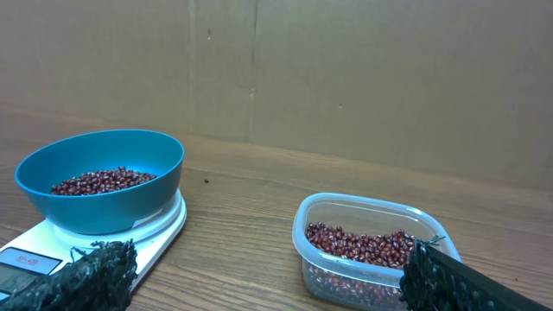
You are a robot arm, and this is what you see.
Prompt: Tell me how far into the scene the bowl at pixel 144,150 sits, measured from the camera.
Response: 0.400 m.

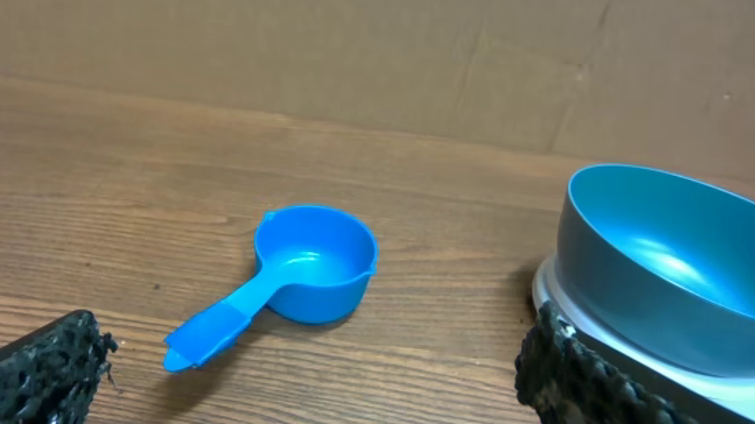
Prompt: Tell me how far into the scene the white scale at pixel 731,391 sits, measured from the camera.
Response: 0.257 m.

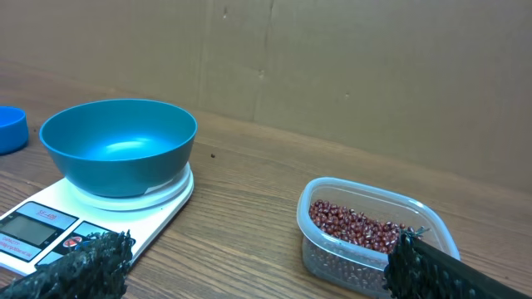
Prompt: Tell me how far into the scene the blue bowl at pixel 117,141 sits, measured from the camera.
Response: 0.387 m.

